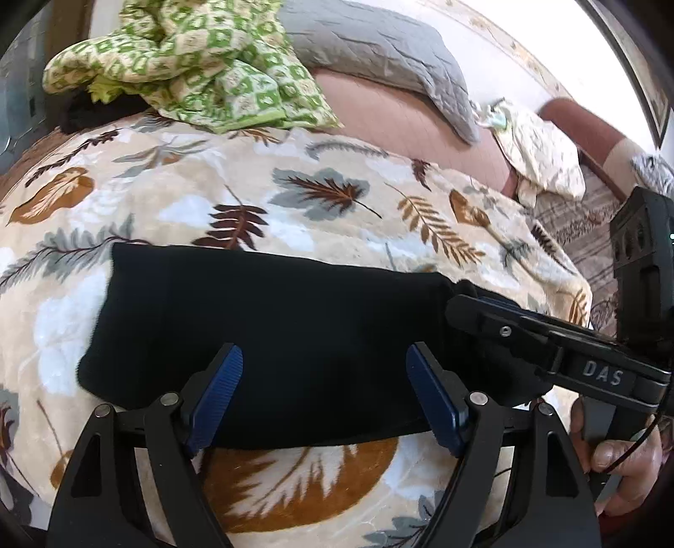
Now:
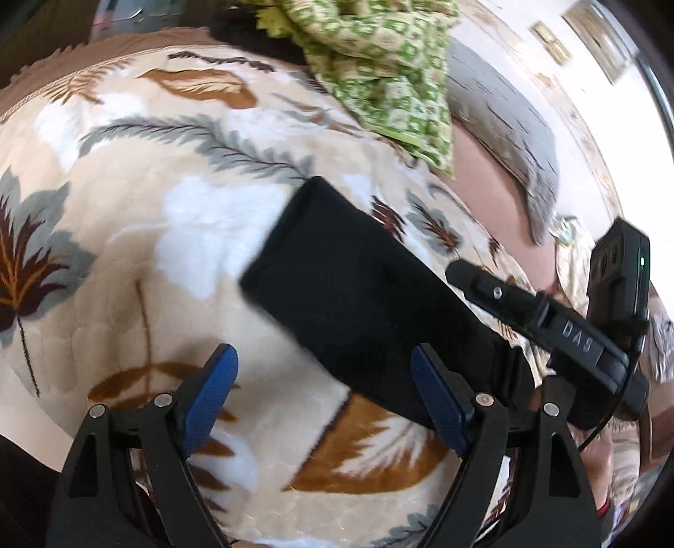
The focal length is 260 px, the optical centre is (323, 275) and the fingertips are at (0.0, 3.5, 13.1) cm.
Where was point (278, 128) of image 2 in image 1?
[111, 199]
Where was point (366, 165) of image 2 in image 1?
[185, 187]
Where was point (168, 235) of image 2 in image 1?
[41, 358]
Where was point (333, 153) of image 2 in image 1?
[145, 198]
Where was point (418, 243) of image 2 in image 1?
[289, 224]
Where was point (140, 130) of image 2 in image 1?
[14, 277]
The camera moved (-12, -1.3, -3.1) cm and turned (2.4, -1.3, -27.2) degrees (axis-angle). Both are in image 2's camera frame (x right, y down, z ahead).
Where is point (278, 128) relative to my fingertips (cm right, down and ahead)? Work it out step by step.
Match in image 1: (111, 199)
Lens distortion: too large to triangulate
Depth ≈ 24.9 cm
Right of the camera ≈ -4.9 cm
Down from the camera ≈ -16.0 cm
From the fingertips = (right, down, depth) − fingertips = (-4.9, -16.0, 24.9) − (0.0, 3.5, 13.1) = (-4.9, -19.5, 11.8) cm
Between the fingers? no
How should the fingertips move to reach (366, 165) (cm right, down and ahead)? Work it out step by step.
Match in image 1: (185, 187)
Lens distortion: too large to triangulate
Depth ≈ 25.0 cm
Right of the camera ≈ 4.4 cm
Down from the camera ≈ -11.3 cm
From the fingertips = (right, down, depth) − fingertips = (4.4, -11.3, 25.0) − (0.0, 3.5, 13.1) = (4.4, -14.8, 11.9) cm
Between the fingers? no
